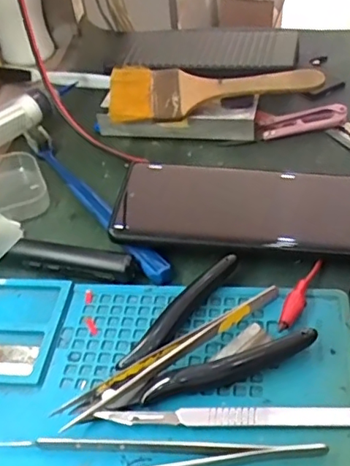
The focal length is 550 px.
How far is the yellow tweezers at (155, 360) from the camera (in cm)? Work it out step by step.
Edges: (69, 422), (274, 298)
Physical size across the line of sight ~ 12.3 cm
Size in pixels = sqrt((274 - 69)**2 + (422 - 298)**2) = 240 px
Depth = focal length * physical size / size in pixels = 550 * 12.3 / 240 = 28.2 cm
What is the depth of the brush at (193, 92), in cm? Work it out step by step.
Edges: (109, 88), (320, 88)
Physical size across the line of sight ~ 16.4 cm
Size in pixels = 320 - 109 = 211 px
Depth = focal length * physical size / size in pixels = 550 * 16.4 / 211 = 42.7 cm
